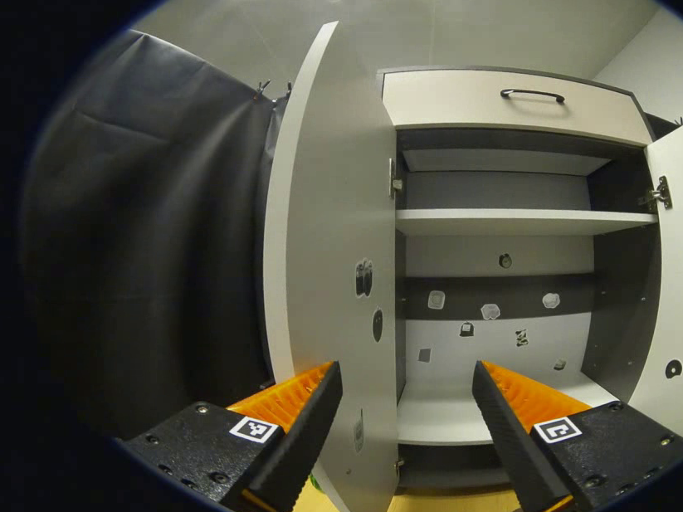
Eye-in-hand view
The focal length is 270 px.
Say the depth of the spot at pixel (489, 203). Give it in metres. 0.533 meters
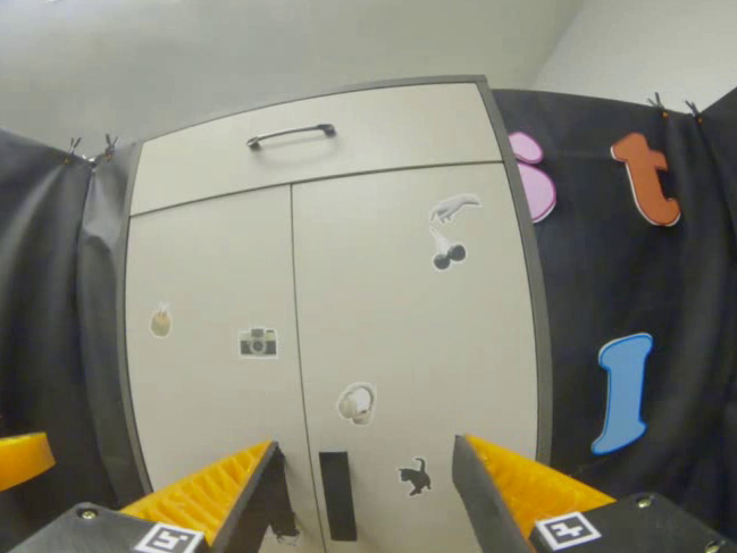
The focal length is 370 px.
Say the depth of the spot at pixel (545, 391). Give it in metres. 0.329 meters
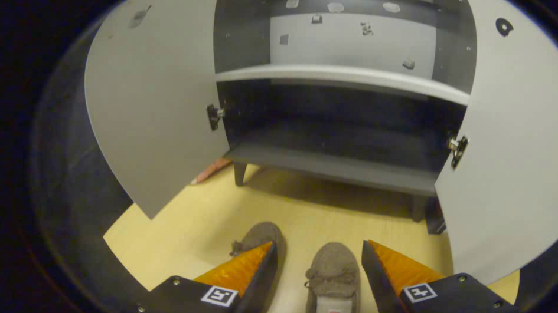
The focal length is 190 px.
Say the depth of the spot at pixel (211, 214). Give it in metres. 0.777 meters
